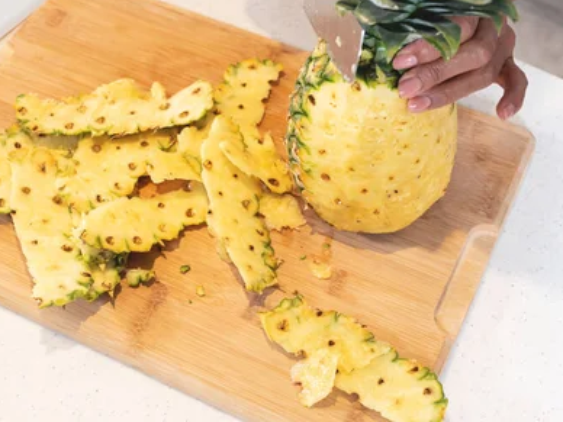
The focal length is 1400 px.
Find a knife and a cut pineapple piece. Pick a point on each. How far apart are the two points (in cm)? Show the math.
Knife: pixel (328, 19), depth ≈ 95.8 cm
Cut pineapple piece: pixel (115, 109), depth ≈ 106.2 cm
Offset across the image ≈ 16.4 cm
Depth offset = 106.2 - 95.8 = 10.4 cm
Total distance = √(offset across the image² + depth offset²) = √(16.4² + 10.4²) = 19.4 cm
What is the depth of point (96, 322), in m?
0.99
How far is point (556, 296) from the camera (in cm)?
102.2
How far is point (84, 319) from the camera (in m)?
1.00
